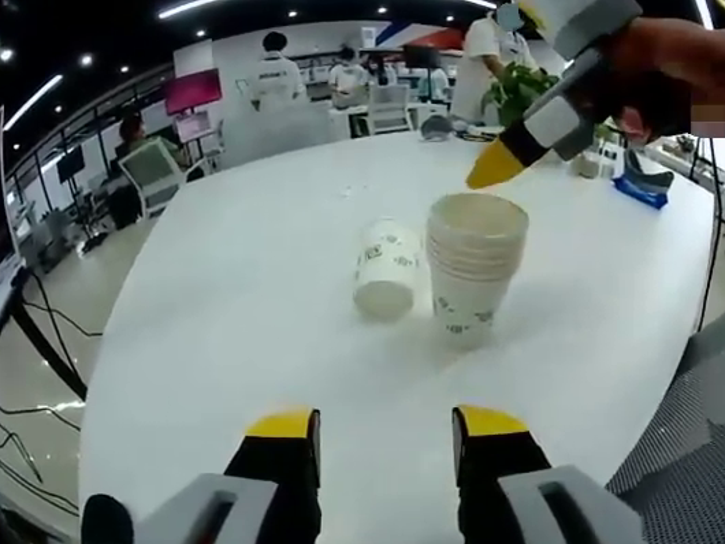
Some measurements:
I need to know if the point at column 342, row 111 is closer than 200 inches to the camera. -> Yes
Which has the larger distance to the camera, the point at column 420, row 321 or the point at column 547, row 105? Answer in a sentence. -> Given the point at column 420, row 321 and the point at column 547, row 105, the farther one from the lens is the point at column 420, row 321.
How far off is the point at column 592, row 328 from whoever took this picture (inches)? Answer in a sentence. -> The distance between the lens and the point at column 592, row 328 is 8.9 inches.
Depth ordering question: the point at column 238, row 123 in front of the point at column 286, row 439 relative to the camera? -> No
